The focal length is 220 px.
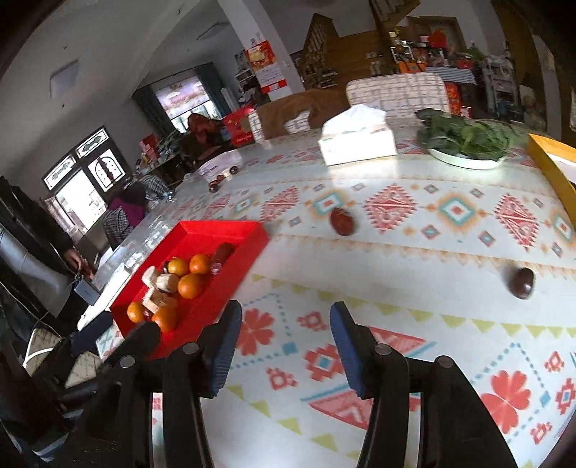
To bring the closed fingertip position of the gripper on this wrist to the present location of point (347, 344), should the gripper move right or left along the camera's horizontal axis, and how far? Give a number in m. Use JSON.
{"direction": "right", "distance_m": 0.025}

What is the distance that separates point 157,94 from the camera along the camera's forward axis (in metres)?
4.000

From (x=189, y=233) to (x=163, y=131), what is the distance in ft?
18.595

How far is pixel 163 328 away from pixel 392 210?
31.8 cm

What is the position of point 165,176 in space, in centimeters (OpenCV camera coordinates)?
(-228.2, -137.6, 365.6)

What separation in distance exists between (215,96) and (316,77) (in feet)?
13.185

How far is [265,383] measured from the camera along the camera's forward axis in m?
0.163

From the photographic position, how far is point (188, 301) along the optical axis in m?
0.276

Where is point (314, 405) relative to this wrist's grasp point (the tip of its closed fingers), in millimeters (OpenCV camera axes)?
(22, 82, 7)

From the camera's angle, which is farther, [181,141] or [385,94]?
[181,141]

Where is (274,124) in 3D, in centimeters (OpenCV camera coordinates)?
(-4.4, -57.0, 89.8)

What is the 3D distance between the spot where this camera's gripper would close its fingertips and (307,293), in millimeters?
92

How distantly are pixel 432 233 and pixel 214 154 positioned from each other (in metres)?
3.491

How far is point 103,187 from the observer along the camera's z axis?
138.98 inches

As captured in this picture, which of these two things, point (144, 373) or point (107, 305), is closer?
point (144, 373)

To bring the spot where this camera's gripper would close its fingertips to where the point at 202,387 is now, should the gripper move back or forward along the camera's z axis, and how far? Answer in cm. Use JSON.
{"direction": "back", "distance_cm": 6.5}

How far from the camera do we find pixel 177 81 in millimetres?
4292

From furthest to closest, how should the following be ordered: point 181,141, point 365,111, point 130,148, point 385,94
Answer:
1. point 130,148
2. point 181,141
3. point 385,94
4. point 365,111

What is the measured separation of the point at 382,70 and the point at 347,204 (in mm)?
3317

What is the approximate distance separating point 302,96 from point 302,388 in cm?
97.7

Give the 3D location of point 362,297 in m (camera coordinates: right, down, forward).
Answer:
(0.071, 0.044, 0.189)

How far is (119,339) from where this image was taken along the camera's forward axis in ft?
0.931

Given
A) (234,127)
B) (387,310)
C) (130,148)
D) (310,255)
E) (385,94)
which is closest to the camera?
(387,310)

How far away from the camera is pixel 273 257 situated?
0.912 feet

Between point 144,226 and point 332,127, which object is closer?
point 332,127

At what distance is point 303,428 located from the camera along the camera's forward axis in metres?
0.124

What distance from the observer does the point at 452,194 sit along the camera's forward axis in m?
0.224
